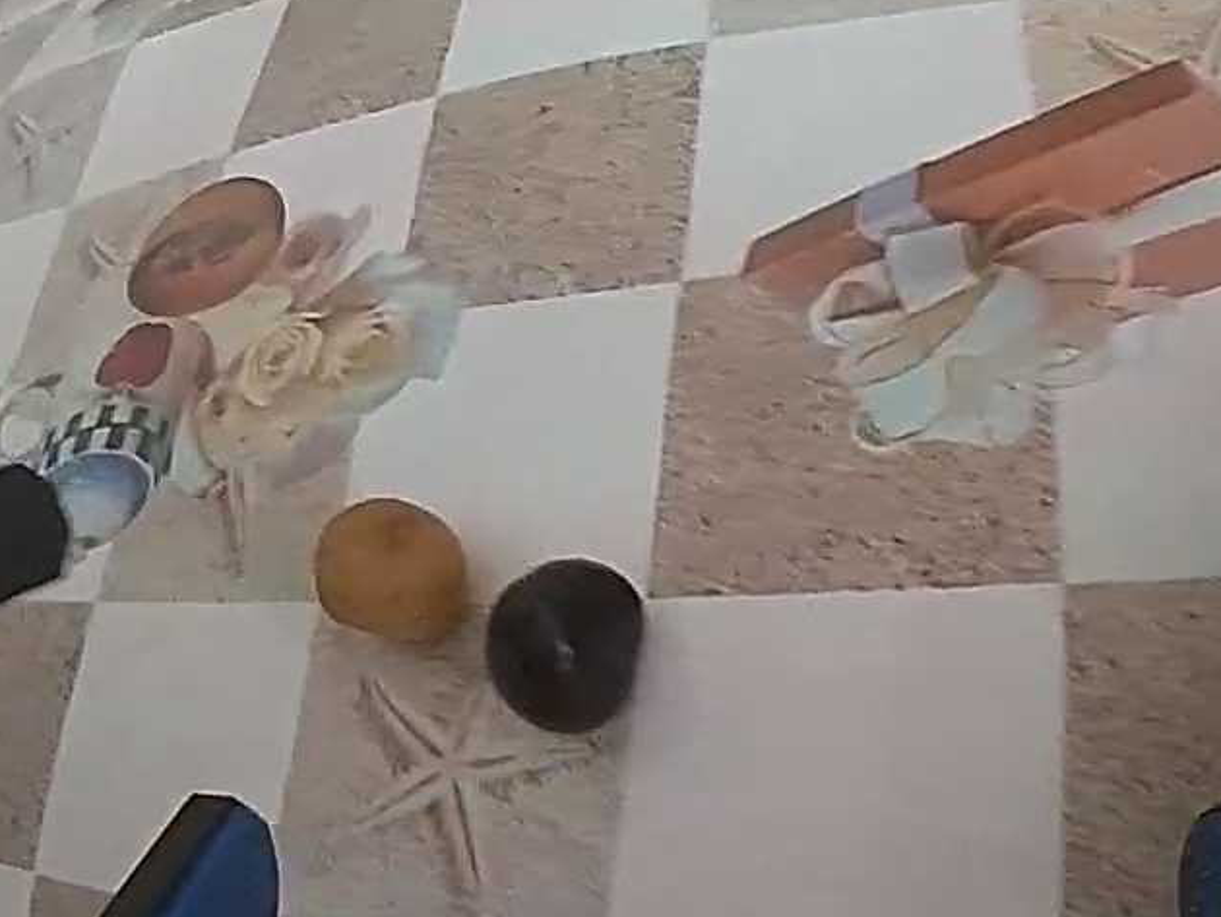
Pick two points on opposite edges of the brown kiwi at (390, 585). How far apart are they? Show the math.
Physical size ≈ 2.3 cm
Edges: (374, 636), (417, 507)
Size in pixels = sqrt((417 - 374)^2 + (636 - 507)^2) = 136 px
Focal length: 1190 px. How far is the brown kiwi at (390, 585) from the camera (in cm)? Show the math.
Distance = focal length * physical size / size in pixels = 1190 * 2.3 / 136 = 20.1 cm
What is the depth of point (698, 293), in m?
0.219
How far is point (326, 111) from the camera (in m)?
0.283
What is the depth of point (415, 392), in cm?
23.3
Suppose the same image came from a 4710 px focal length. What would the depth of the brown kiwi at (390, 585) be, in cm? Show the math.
Distance = focal length * physical size / size in pixels = 4710 * 2.3 / 136 = 79.7 cm
